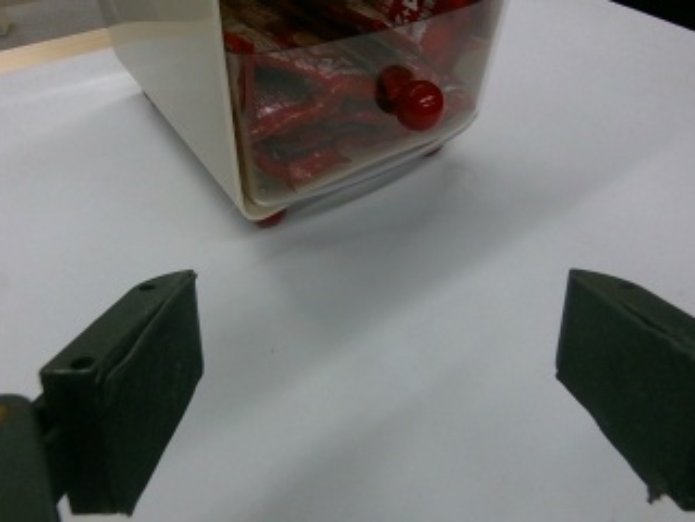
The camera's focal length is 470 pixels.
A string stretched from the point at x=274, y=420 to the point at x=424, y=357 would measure 0.05 m.
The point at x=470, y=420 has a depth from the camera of 0.15 m.
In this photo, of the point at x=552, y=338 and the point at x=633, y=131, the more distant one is the point at x=633, y=131.
